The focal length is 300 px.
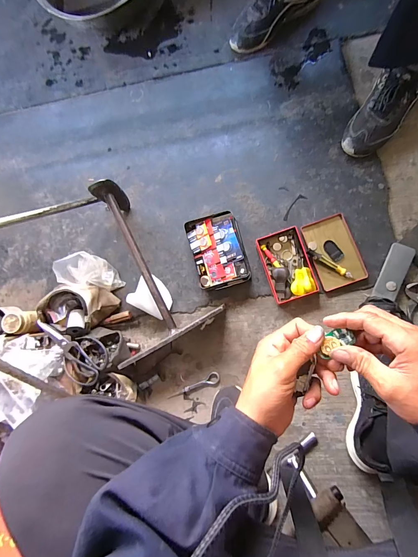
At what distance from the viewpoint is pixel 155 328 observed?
711 millimetres

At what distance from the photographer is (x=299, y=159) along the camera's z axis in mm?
707

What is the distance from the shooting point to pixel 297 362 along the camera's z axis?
11.84 inches

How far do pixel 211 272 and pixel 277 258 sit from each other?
0.151 m

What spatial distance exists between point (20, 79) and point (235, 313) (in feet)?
2.781

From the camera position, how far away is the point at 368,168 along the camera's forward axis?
2.211 feet

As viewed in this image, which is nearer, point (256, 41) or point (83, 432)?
point (83, 432)

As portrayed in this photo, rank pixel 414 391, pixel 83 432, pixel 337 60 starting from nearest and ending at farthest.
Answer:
pixel 414 391 → pixel 83 432 → pixel 337 60

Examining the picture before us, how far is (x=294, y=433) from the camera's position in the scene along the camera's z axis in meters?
0.629

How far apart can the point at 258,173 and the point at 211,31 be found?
15.54 inches

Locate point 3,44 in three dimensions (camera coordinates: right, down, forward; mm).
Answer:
(-554, -639, 877)

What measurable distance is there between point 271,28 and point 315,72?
0.145 meters

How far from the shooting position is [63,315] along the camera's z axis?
0.655 meters

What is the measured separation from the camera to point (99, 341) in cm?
66.0

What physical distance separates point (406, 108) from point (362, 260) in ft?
1.101

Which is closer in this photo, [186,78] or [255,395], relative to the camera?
[255,395]

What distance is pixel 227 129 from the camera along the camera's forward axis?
75.1 centimetres

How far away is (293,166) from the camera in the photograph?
2.325 ft

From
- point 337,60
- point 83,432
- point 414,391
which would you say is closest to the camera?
point 414,391

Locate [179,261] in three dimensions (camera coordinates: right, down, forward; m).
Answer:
(-0.066, -0.038, 0.725)

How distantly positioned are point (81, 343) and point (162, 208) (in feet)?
1.151

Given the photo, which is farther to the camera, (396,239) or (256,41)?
(256,41)

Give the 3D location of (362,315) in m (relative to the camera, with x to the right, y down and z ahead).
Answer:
(0.156, 0.038, 0.297)
